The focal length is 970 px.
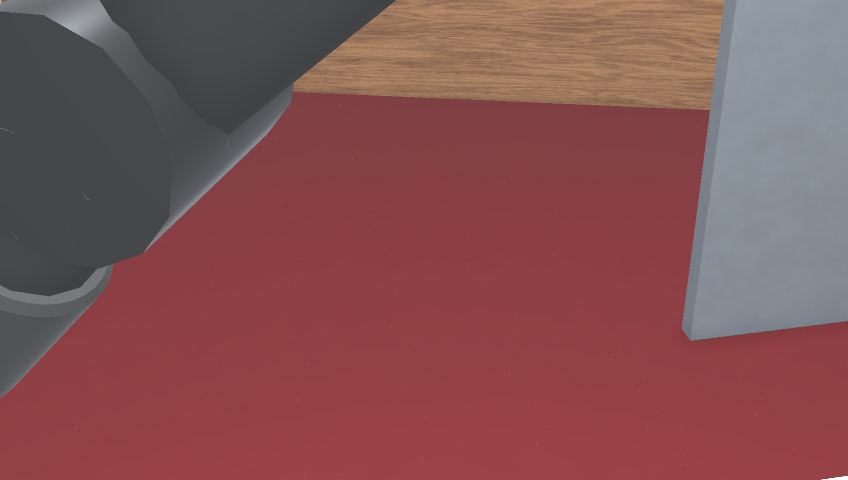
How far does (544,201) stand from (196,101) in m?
2.26

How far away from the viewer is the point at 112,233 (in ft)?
0.88

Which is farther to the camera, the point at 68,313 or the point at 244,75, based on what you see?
the point at 68,313

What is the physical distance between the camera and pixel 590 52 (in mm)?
2940

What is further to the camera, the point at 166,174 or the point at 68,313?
the point at 68,313

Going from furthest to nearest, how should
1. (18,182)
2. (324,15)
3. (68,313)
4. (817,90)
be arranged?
(817,90) → (68,313) → (18,182) → (324,15)

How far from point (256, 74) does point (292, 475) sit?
149.3cm

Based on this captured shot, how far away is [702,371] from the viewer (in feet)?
6.15

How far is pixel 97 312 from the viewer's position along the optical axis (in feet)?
6.92

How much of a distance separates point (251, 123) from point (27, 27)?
0.239 ft

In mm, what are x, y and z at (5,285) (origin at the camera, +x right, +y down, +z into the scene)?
(-132, 14, 307)

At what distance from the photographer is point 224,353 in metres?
1.97

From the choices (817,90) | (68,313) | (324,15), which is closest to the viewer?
(324,15)

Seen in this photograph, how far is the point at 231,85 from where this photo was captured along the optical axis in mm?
252

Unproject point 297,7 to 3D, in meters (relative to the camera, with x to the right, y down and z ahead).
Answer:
(-0.030, -0.055, 0.231)

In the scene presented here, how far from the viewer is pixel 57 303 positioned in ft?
1.04

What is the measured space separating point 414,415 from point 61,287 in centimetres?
150.6

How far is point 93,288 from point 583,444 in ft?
4.83

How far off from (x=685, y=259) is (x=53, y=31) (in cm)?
210.7

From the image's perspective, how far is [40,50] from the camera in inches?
9.58

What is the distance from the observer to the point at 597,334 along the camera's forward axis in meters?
1.99

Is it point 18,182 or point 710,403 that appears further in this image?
point 710,403

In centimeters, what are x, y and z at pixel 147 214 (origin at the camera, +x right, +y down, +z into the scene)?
(-7.4, -0.7, 26.0)
